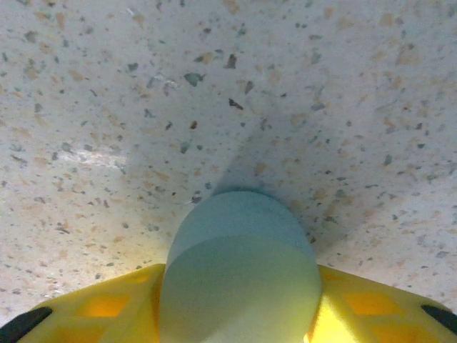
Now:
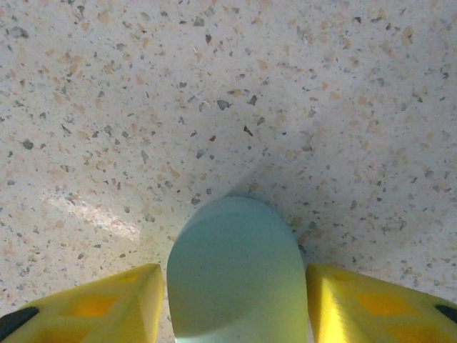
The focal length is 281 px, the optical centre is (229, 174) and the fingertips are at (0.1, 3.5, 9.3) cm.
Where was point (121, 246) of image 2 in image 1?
[134, 259]
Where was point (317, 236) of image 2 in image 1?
[347, 203]
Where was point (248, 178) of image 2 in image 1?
[250, 160]
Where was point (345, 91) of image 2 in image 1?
[360, 13]
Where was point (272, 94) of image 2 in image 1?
[255, 46]
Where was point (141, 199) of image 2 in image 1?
[136, 211]
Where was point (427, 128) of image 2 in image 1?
out of view
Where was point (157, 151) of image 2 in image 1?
[133, 157]
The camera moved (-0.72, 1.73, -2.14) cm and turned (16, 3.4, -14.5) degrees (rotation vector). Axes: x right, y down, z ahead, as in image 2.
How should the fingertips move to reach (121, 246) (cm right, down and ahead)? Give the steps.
In image 1: (134, 259)
Lens distortion: small
With the camera's turn undone = (134, 259) rotated by (-16, -3.4, 14.5) degrees = (70, 323)
Shift in y = 323 − 246 = 77 px
Pixels from centre = 323 − 174 = 149 px
Depth = (focal length × move down − pixels from centre × move ahead) ÷ shift = (281 × 1.73 − 149 × (-2.14)) ÷ 77 = (486.13 − (-318.86)) ÷ 77 = 804.99 ÷ 77 = 10.5 cm
Right of the camera = (x − centre x) × depth ÷ focal length = (121 − 229) × 10.5 ÷ 281 = -4.0 cm
Down from the camera = (y − centre y) × depth ÷ focal length = (246 − 174) × 10.5 ÷ 281 = 2.7 cm
From the fingertips = (right, down, depth) − fingertips = (-4.0, 2.7, 10.5) − (0.1, 3.5, 9.3) = (-4.1, -0.8, 1.2) cm
Between the fingers? maybe
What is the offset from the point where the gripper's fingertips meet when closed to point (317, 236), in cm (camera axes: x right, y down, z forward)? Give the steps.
In image 1: (347, 203)
Lens distortion: small
With the camera's turn undone = (347, 203) rotated by (-16, -3.4, 14.5) degrees = (315, 314)
Shift in y = 314 − 236 = 78 px
Pixels from centre = 314 − 174 = 140 px
Depth = (focal length × move down − pixels from centre × move ahead) ÷ shift = (281 × 1.73 − 140 × (-2.14)) ÷ 78 = (486.13 − (-299.6)) ÷ 78 = 785.73 ÷ 78 = 10.1 cm
Right of the camera = (x − centre x) × depth ÷ focal length = (317 − 229) × 10.1 ÷ 281 = 3.2 cm
Down from the camera = (y − centre y) × depth ÷ focal length = (236 − 174) × 10.1 ÷ 281 = 2.2 cm
From the fingertips = (right, down, depth) − fingertips = (3.2, 2.2, 10.1) − (0.1, 3.5, 9.3) = (3.1, -1.3, 0.8) cm
Between the fingers? maybe
